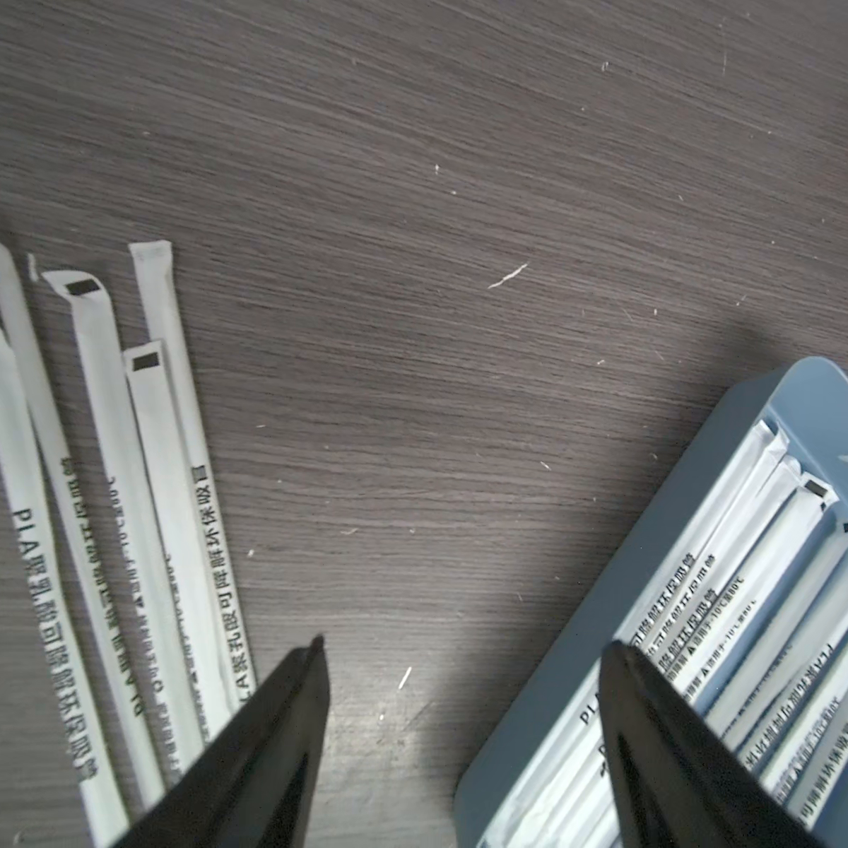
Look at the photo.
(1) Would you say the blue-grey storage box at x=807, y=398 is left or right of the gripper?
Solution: Right.
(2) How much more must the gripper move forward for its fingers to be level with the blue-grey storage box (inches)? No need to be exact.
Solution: Looks like 6in.
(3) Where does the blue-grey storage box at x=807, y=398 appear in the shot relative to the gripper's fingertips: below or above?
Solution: In the shot, the blue-grey storage box at x=807, y=398 is above the gripper's fingertips.
